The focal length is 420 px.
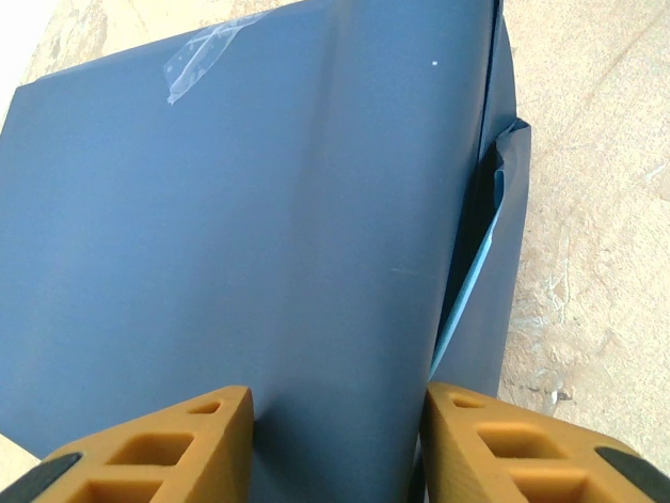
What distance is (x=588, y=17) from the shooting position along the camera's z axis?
14.9 centimetres

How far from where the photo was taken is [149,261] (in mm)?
123

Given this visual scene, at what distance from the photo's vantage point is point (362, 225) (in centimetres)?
8.6

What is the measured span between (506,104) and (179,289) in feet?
0.34

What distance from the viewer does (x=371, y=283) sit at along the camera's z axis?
0.271 feet

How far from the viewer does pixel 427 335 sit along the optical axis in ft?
0.26

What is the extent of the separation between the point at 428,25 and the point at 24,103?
188 millimetres

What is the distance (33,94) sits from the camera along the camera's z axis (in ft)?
0.60

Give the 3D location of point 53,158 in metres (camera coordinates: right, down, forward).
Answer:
(-0.112, -0.037, 0.162)

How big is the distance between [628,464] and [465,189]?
0.05 metres

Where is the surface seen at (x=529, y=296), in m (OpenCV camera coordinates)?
(0.064, 0.015, 0.137)

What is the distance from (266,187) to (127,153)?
65 millimetres

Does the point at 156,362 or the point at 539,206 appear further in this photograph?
the point at 539,206

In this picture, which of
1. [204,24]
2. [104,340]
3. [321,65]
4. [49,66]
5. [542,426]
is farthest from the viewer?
[49,66]

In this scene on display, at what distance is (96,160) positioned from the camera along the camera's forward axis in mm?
147

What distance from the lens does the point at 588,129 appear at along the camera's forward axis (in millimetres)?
141

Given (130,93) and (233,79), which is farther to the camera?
(130,93)

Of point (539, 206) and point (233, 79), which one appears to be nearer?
point (233, 79)

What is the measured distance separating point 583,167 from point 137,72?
6.18 inches

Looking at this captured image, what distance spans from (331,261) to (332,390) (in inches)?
1.03

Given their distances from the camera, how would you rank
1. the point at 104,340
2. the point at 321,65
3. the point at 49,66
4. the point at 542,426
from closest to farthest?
the point at 542,426 < the point at 321,65 < the point at 104,340 < the point at 49,66

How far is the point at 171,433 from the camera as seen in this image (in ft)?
0.23

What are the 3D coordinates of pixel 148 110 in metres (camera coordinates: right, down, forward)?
(-0.062, -0.047, 0.137)
